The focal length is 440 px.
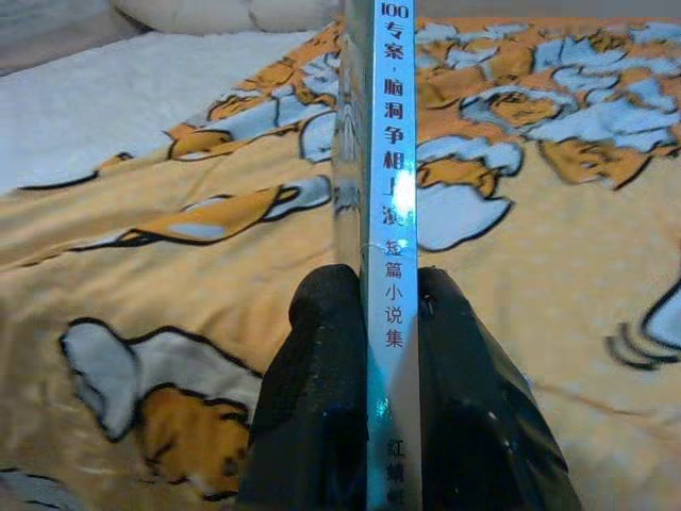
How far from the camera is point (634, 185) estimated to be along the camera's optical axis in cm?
45.0

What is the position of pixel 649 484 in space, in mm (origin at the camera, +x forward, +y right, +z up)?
(252, 177, -133)

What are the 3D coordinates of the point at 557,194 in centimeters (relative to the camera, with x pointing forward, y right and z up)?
(44.9, 22.0, 6.5)

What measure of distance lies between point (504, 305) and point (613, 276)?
97mm

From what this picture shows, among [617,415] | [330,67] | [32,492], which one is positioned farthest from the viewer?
[330,67]

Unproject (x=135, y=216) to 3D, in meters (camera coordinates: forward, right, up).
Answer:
(0.467, -0.227, 0.043)

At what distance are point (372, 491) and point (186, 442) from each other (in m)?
0.356

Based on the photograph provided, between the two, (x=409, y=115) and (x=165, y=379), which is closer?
(x=409, y=115)

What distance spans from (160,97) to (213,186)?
1.547 ft

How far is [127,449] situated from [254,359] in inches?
7.10

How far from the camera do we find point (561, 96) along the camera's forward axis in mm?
678

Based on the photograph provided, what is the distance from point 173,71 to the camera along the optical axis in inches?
39.50

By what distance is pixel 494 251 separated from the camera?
38.9 cm

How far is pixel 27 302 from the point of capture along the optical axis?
401 millimetres

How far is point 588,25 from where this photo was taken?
1041 mm

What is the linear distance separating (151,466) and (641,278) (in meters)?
0.461

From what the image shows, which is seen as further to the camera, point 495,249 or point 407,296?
point 495,249

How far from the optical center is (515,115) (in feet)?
2.056

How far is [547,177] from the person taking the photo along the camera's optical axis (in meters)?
0.475

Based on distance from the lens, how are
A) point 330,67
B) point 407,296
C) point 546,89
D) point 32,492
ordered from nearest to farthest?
point 407,296 < point 32,492 < point 546,89 < point 330,67

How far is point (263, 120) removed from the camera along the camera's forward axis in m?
0.657

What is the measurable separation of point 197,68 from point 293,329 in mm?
1089

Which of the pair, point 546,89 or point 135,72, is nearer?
point 546,89
